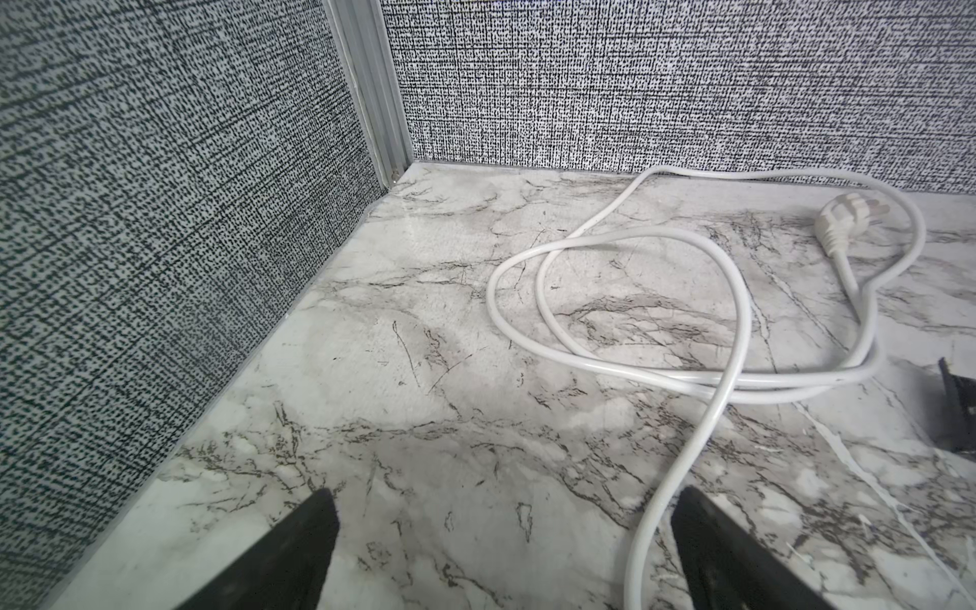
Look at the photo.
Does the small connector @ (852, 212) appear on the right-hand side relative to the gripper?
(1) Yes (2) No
1
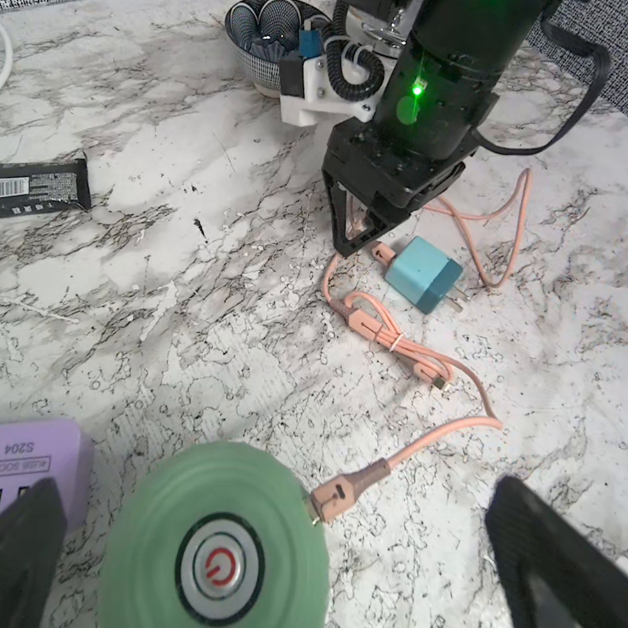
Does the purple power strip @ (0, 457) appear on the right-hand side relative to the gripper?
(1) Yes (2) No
2
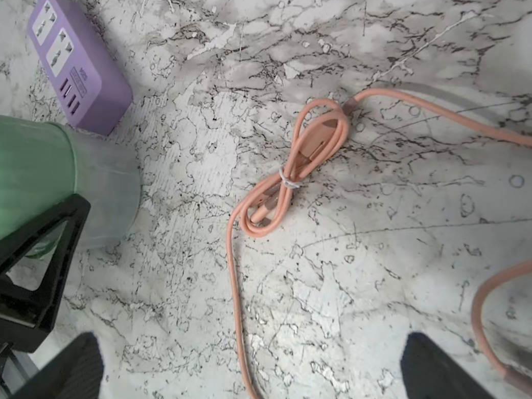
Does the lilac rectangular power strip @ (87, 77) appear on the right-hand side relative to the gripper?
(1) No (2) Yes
1
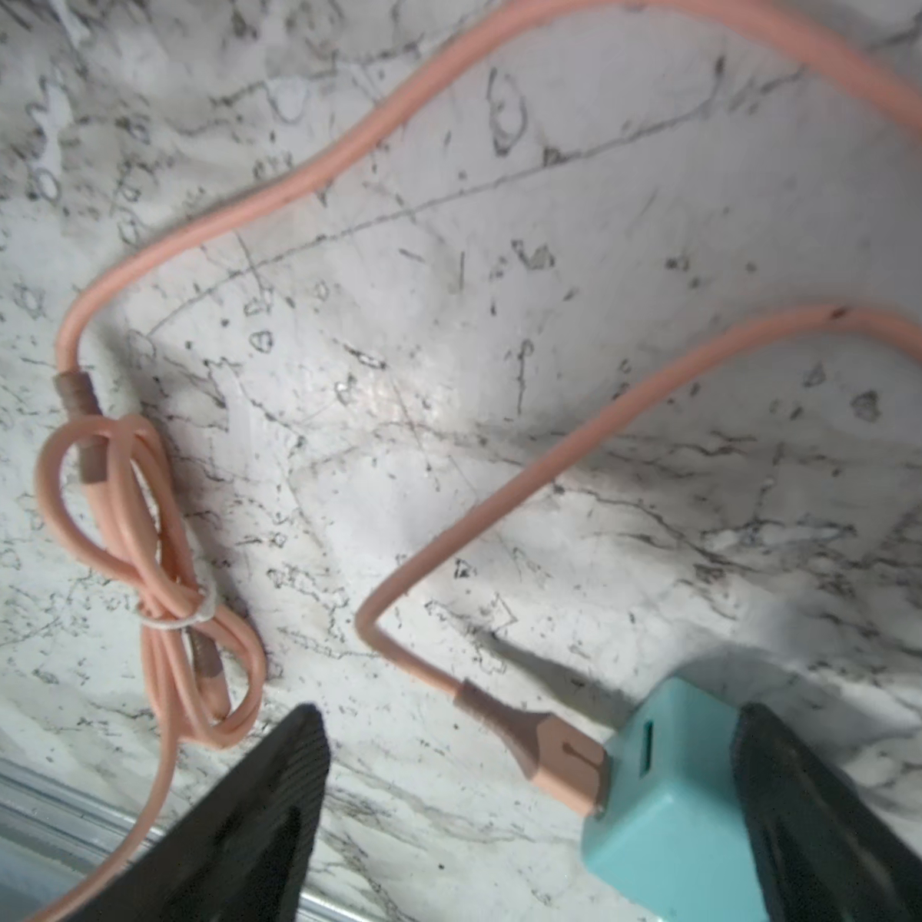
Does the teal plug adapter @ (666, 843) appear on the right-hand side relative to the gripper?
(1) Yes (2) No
1
